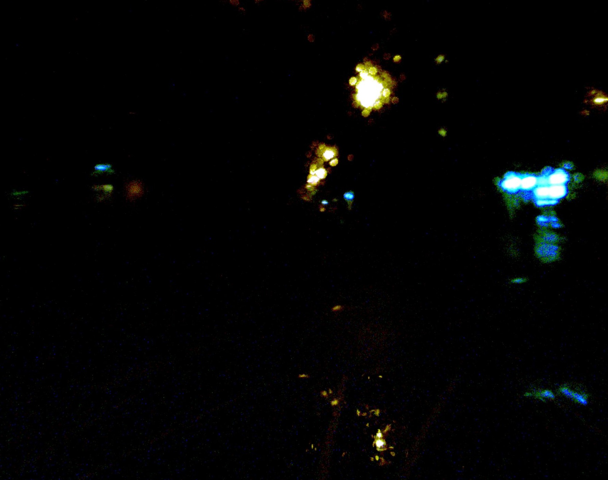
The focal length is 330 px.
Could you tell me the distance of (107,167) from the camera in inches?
647

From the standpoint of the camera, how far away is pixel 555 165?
49.0ft

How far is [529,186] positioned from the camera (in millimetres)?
16233

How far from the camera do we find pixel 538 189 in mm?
16282

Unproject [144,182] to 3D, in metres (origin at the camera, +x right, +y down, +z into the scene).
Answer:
(-7.59, -2.93, 17.05)

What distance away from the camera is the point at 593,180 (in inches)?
516

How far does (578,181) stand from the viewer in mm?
13568

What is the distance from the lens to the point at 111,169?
1662 centimetres

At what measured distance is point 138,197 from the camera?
17.0 meters

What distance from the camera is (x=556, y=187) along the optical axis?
15077 mm
